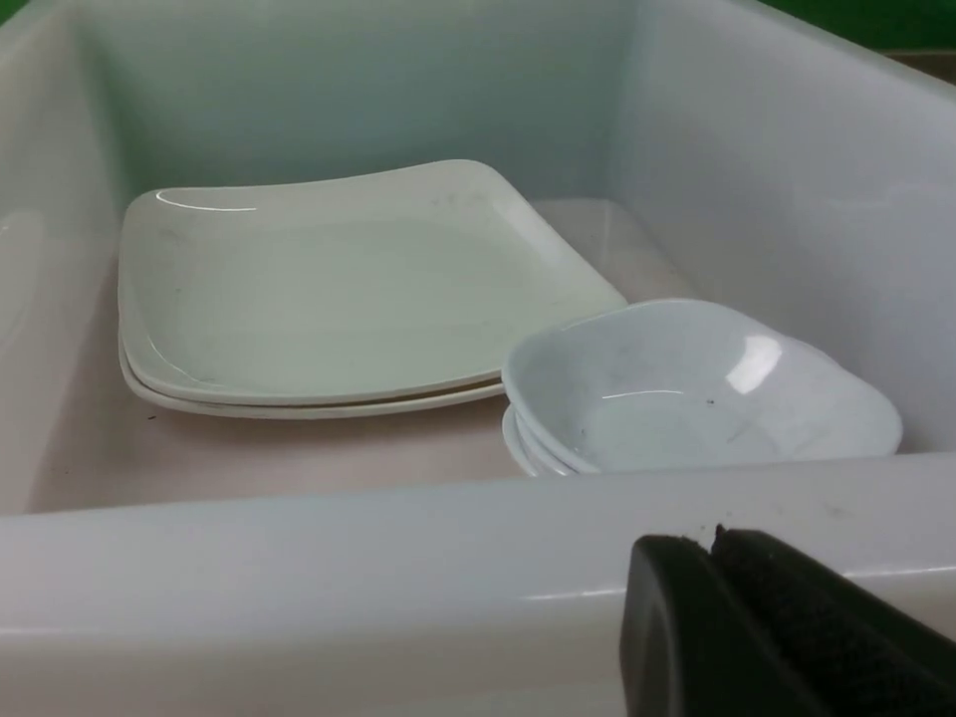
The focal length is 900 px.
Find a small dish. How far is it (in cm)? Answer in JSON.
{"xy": [657, 386], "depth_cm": 36.6}
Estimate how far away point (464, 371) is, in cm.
41.4
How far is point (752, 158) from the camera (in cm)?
42.7
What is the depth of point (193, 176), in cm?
57.8
